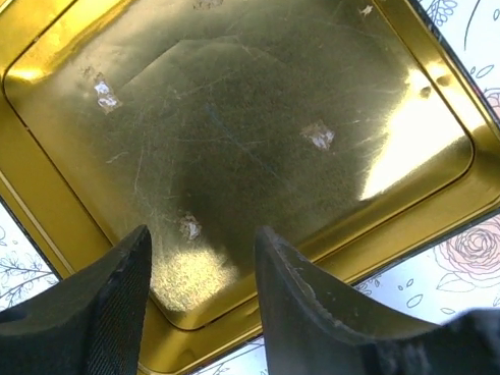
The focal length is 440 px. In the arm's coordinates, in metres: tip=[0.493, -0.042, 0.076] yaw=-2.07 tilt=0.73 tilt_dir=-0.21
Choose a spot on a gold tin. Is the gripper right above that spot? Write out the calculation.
Gold tin: pixel (200, 85)
Going straight down, the gripper lands at: (237, 195)
Offset right in the picture: about -0.018 m
Offset up in the picture: about 0.052 m
Picture right, in the arm's axes = (cos(yaw), sin(yaw)) = (cos(-2.07), sin(-2.07)) = (-0.479, -0.878)
Picture up, in the arm's axes = (-sin(yaw), cos(yaw)) = (0.878, -0.479)
Move = offset right * picture right + offset up * picture up = -0.018 * (-0.479, -0.878) + 0.052 * (0.878, -0.479) = (0.054, -0.009) m
New position = tip + move = (0.493, -0.042) + (0.054, -0.009) = (0.547, -0.051) m
Distance to move = sqrt(0.054^2 + (-0.009)^2) = 0.055 m
Lined up (within 0.02 m)? 0.055 >= 0.02, so no
